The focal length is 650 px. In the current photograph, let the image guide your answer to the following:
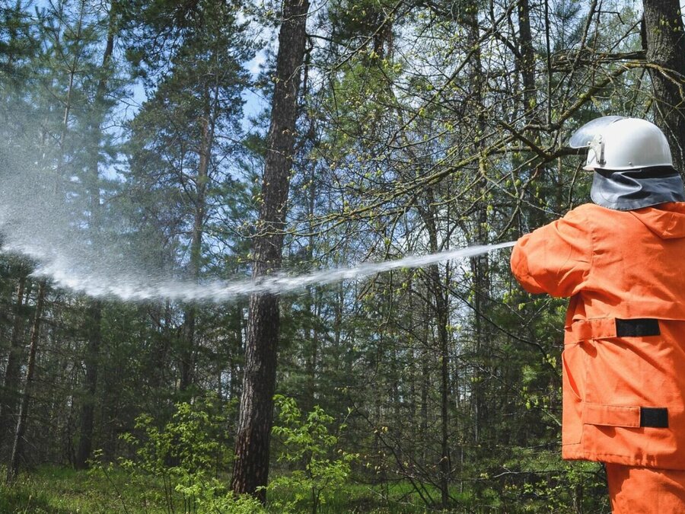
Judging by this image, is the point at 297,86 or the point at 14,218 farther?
the point at 14,218

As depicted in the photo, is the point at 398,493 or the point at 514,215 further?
the point at 398,493

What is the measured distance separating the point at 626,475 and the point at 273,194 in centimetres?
760

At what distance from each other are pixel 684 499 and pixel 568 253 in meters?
1.00

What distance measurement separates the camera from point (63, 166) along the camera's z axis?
1659cm

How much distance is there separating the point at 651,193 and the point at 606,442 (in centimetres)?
102

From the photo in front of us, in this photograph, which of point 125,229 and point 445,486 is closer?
point 445,486

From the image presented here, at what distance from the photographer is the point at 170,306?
19002mm

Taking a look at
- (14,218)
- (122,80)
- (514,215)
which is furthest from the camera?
(122,80)

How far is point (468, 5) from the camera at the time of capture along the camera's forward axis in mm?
6024

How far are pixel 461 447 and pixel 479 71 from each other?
7.53m

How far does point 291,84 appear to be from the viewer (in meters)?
9.77

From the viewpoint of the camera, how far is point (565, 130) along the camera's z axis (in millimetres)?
8816

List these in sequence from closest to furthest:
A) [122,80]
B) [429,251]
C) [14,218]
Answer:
[429,251], [14,218], [122,80]

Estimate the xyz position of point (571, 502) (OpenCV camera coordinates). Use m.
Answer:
(2.84, 3.04, 7.95)

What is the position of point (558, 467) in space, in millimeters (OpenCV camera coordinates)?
(2372, 2310, 7064)

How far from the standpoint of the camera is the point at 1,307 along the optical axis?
14876 millimetres

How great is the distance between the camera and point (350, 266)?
7.25 metres

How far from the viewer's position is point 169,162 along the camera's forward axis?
62.8ft

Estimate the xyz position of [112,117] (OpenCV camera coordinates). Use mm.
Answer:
(-6357, -3860, 18579)

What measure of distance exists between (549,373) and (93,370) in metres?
13.9

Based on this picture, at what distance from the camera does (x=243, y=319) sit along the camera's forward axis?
1792 cm

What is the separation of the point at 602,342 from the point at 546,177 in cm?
837
